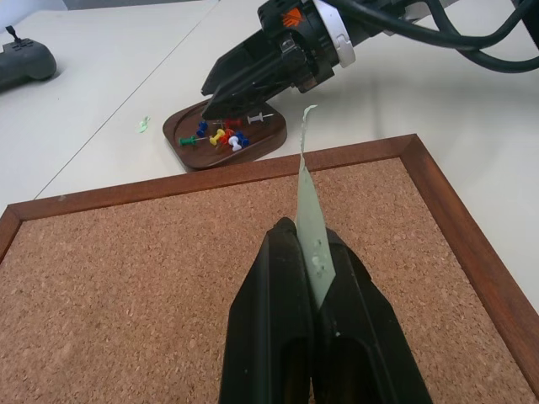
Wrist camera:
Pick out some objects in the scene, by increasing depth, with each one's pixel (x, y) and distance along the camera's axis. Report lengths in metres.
- green paper scrap: [311, 229]; 0.082 m
- cork board: [129, 302]; 0.171 m
- push pin: [243, 141]; 0.248 m
- push pin: [232, 140]; 0.250 m
- brown wooden tray: [264, 137]; 0.251 m
- push pin: [192, 140]; 0.261 m
- push pin: [229, 123]; 0.271 m
- push pin: [203, 126]; 0.272 m
- green paper scrap: [143, 125]; 0.317 m
- black joystick: [23, 61]; 0.394 m

